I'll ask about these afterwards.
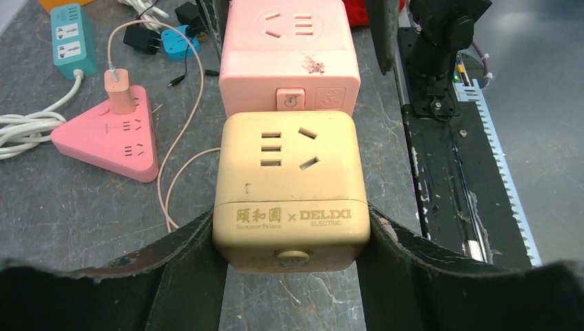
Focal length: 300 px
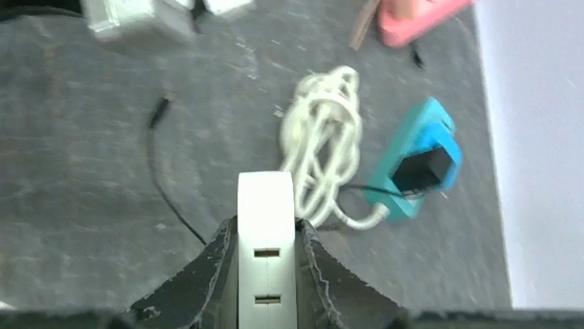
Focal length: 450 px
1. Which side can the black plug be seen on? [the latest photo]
right
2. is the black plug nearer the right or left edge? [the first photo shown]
left
